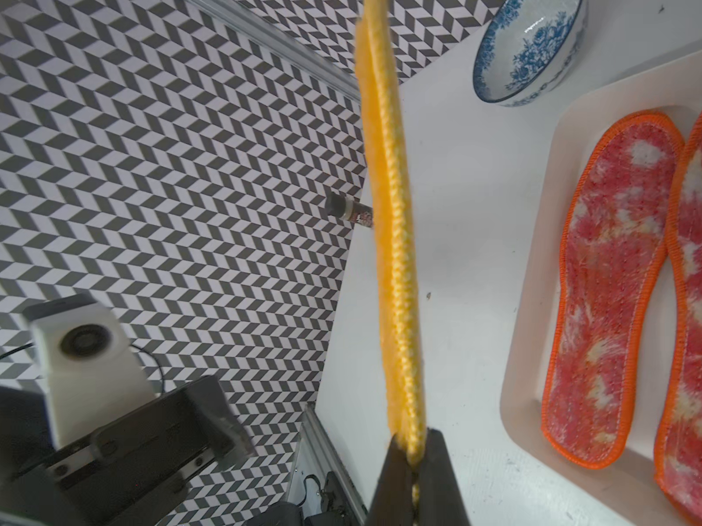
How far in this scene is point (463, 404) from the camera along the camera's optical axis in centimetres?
30.4

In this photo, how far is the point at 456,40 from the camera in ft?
1.500

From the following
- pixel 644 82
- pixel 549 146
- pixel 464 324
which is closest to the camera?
pixel 644 82

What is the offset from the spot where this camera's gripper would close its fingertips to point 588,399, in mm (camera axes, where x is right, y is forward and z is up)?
(155, 93, -38)

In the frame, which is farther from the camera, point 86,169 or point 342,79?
point 342,79

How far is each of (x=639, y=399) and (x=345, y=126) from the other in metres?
0.680

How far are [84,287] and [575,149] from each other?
2.316 feet

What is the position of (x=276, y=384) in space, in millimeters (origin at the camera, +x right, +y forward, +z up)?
(-162, 698, -261)

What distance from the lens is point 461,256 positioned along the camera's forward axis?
13.83 inches

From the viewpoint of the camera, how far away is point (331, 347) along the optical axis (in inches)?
25.43

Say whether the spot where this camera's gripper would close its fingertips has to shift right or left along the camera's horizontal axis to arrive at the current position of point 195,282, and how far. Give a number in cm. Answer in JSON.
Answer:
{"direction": "left", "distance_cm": 30.1}

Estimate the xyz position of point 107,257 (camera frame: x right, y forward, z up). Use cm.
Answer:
(-39.1, 55.3, 0.7)

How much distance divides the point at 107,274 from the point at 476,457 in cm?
61.5

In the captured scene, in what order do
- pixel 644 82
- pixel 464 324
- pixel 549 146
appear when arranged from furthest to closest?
1. pixel 464 324
2. pixel 549 146
3. pixel 644 82

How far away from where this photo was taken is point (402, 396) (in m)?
0.074

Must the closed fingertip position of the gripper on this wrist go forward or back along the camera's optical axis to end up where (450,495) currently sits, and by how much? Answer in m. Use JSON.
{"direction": "back", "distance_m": 0.034}

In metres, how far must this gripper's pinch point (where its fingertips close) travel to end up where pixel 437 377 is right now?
0.283

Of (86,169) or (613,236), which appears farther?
(86,169)

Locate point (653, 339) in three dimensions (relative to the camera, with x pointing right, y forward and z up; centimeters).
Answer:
(21.0, 17.2, -4.9)

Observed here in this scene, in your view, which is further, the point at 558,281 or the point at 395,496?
the point at 558,281

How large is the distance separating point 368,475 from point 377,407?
0.095 meters

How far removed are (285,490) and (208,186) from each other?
674mm

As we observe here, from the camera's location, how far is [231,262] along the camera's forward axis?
2.071 ft

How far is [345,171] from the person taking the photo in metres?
0.709

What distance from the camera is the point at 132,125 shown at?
1.808 feet

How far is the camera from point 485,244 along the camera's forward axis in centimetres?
32.1

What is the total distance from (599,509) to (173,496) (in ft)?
0.964
